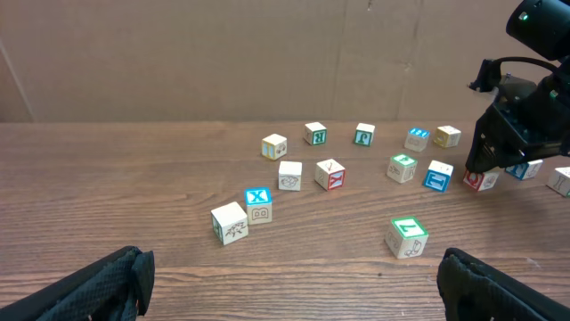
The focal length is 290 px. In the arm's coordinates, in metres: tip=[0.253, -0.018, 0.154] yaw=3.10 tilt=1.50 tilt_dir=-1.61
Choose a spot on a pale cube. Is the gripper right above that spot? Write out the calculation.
Pale cube: pixel (403, 165)
Going straight down, the gripper lands: below the image
Gap right in the image ≈ 0.174 m
Gap up in the image ≈ 0.293 m
Image right, in the arm's axes = (cos(yaw), sin(yaw)) = (cos(3.10), sin(3.10)) = (-0.999, 0.042)
Image up, in the arm's axes = (-sin(yaw), cos(yaw)) = (-0.042, -0.999)
Move = gap right * image right + gap up * image up = 0.174 * (-0.999, 0.042) + 0.293 * (-0.042, -0.999) = (-0.186, -0.285) m
New position = tip + move = (0.253, -0.018) + (-0.186, -0.285) = (0.067, -0.303) m
Distance to move = sqrt((-0.186)^2 + (-0.285)^2) = 0.340 m
Lined up (within 0.02 m)? 0.340 >= 0.02, so no
